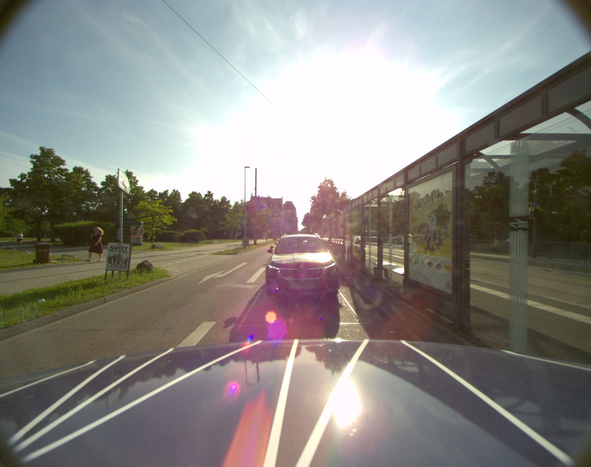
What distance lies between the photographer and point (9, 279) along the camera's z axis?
6914mm

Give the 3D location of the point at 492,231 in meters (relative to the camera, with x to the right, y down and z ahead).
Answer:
(21.39, -0.47, 22.64)

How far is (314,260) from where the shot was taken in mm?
5260

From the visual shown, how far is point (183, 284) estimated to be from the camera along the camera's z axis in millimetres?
7291

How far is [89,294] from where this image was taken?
5.61 m

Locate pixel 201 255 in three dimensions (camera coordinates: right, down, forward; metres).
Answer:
(-7.01, 1.48, 15.33)

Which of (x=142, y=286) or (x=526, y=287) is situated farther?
(x=142, y=286)

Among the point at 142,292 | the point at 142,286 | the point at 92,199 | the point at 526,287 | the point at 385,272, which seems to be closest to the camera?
the point at 526,287

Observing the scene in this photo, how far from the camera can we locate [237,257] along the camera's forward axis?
15526mm

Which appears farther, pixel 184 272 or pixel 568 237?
pixel 568 237

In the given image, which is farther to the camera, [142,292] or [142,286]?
[142,286]

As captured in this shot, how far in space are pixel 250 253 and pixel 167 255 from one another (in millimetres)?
6007

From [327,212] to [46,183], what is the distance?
140 feet

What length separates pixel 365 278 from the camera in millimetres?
6714

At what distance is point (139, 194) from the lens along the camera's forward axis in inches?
1609

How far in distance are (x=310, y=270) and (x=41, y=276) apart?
1000 centimetres

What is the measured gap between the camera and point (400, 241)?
91.2ft

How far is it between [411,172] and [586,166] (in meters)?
2.06

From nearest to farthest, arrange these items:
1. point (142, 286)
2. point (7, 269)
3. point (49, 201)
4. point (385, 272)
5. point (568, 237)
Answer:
point (385, 272)
point (142, 286)
point (7, 269)
point (568, 237)
point (49, 201)

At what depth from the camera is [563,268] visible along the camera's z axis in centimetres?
873

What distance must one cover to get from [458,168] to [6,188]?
48519mm

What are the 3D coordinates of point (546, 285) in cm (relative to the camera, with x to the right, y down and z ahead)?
(862, 171, 717)

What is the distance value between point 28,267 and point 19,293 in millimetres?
5271
